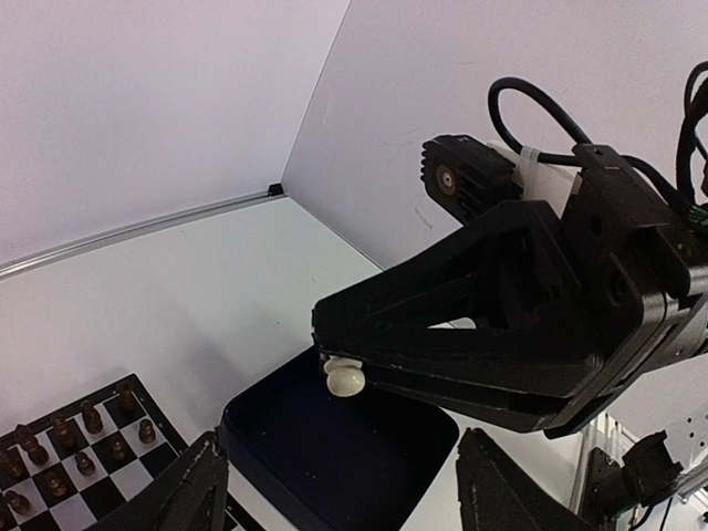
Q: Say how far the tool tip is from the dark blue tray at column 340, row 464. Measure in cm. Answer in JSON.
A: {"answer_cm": 29.6}
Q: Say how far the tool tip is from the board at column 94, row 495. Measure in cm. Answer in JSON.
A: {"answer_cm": 27.0}
